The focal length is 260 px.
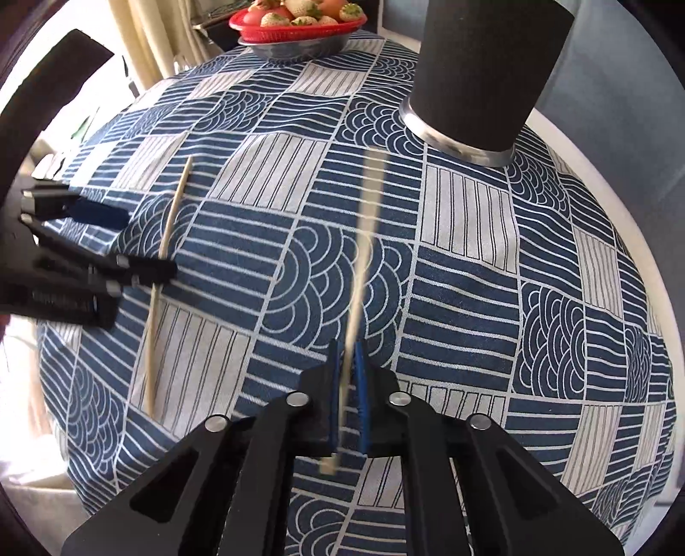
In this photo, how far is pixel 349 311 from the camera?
135 millimetres

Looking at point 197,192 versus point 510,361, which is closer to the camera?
point 510,361

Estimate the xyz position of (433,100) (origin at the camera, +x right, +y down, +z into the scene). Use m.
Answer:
(0.070, -0.141, 0.157)

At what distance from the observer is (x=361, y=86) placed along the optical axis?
0.712 ft

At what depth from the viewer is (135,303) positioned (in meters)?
0.14

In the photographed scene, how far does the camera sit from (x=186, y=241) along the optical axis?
15.1 centimetres

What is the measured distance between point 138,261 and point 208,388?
8.0cm

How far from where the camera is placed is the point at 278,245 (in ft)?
0.49

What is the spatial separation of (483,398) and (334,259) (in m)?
0.11

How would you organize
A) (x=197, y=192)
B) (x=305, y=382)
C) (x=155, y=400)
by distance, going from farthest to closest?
1. (x=197, y=192)
2. (x=155, y=400)
3. (x=305, y=382)

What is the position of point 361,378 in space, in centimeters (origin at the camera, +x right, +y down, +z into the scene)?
(0.8, 3.6, 9.6)

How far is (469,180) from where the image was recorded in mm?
170

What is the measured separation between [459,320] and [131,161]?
0.33 metres

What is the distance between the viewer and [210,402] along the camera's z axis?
117mm

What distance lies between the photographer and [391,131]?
188mm

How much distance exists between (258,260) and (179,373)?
0.266 feet

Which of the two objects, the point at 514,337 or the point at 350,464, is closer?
the point at 350,464

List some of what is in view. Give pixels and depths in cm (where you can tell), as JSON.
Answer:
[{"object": "blue-patterned cloth", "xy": [463, 273], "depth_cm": 14.3}, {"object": "metal bowl", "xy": [296, 48]}]
